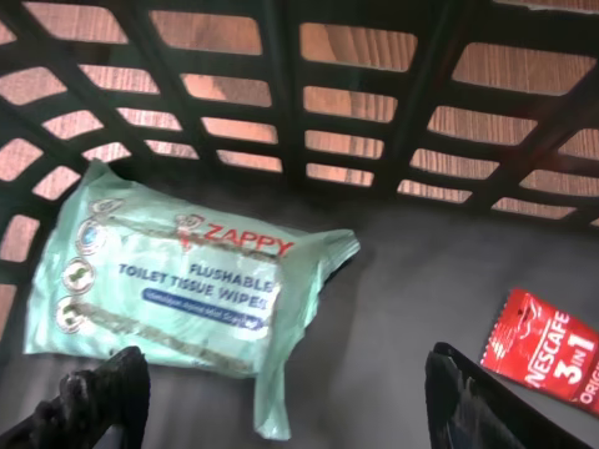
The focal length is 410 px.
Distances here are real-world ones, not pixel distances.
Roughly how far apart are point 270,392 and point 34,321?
9.8 centimetres

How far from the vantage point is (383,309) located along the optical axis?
172 mm

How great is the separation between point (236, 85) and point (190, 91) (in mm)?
17

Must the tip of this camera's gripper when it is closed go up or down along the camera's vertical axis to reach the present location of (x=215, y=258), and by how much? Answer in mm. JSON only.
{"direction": "up", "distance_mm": 21}

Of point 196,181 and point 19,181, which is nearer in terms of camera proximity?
point 19,181

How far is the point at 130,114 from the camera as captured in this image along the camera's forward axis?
0.473 feet

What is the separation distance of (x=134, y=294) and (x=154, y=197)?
1.62 inches

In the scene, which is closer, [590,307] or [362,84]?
[362,84]

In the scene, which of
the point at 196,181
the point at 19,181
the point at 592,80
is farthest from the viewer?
the point at 196,181

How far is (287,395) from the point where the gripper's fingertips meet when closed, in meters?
0.082

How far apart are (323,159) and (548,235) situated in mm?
100

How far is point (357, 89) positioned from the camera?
0.357ft

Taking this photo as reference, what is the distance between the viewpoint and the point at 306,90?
0.114 metres

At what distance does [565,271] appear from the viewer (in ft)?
0.550

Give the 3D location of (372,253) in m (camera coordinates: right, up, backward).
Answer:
(0.031, -0.013, -0.176)

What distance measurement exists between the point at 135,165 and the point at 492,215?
6.05 inches

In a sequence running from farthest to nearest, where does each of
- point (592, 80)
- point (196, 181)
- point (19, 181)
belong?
point (196, 181)
point (19, 181)
point (592, 80)

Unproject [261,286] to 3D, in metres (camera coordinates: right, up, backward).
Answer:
(-0.014, -0.022, -0.145)

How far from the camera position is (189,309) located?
14.5cm

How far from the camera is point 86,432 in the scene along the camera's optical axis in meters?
0.065

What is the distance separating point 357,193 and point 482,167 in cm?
5.3

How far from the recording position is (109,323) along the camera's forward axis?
5.83 inches

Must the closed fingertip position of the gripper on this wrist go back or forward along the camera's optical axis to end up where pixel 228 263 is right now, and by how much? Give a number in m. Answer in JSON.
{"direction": "forward", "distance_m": 0.052}

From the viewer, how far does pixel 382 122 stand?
0.121 metres

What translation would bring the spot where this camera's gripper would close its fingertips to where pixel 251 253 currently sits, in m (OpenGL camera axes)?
(-0.014, 0.023, -0.052)

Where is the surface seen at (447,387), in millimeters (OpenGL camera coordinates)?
(30, -33, -82)

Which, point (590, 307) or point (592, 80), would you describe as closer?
point (592, 80)
